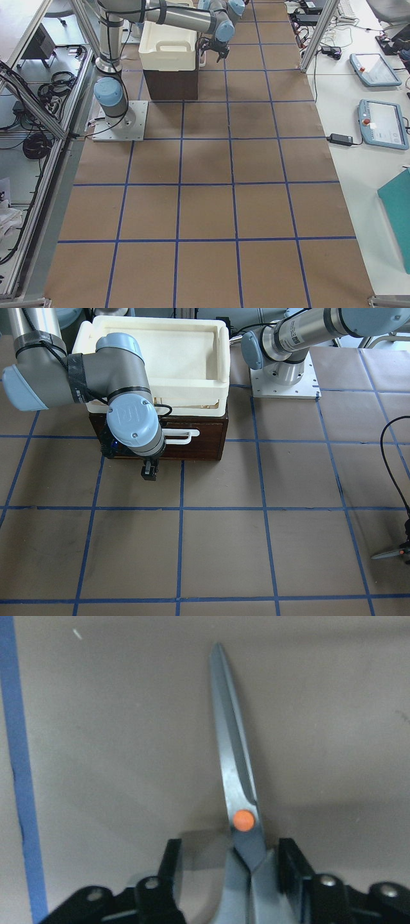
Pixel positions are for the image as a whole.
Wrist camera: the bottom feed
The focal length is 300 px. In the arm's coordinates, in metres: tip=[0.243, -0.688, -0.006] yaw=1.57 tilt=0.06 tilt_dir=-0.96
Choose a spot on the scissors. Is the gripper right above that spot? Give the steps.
Scissors: at (238, 783)
Spot straight below the gripper: (229, 877)
Offset right in the picture ≈ 0.003 m
Offset up in the picture ≈ 0.054 m
Picture right, in the arm's axes = (cos(yaw), sin(yaw)) = (cos(1.57), sin(1.57)) = (0.001, 1.000)
Picture up, in the arm's axes = (-sin(yaw), cos(yaw)) = (-1.000, 0.001)
Move = offset right × picture right + offset up × picture up = 0.003 × (0.001, 1.000) + 0.054 × (-1.000, 0.001) = (-0.054, 0.003) m
Goal = tip + move = (0.243, -0.688) + (-0.054, 0.003) = (0.189, -0.685) m
Length of the move = √((-0.054)² + 0.003²) = 0.054 m
Lined up (within 0.02 m)? 0.054 ≥ 0.02, so no
